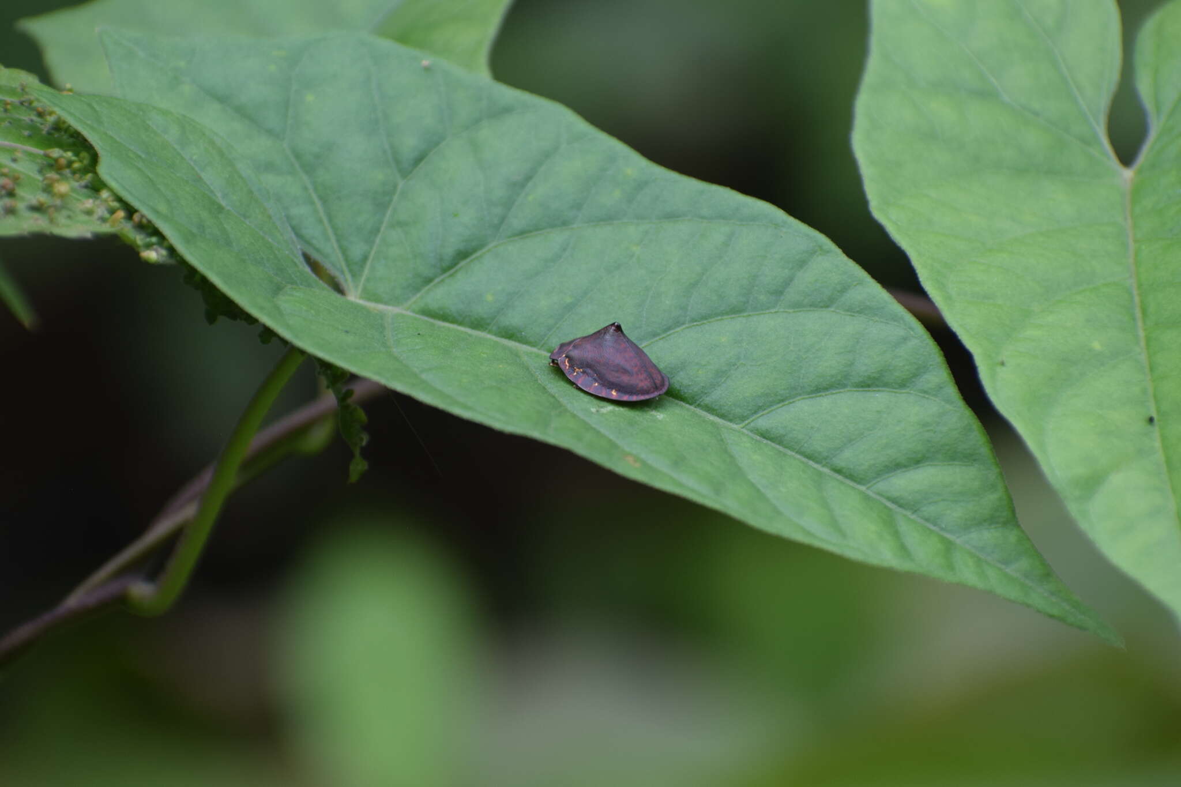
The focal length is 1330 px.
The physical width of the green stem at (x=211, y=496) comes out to 0.2 cm.
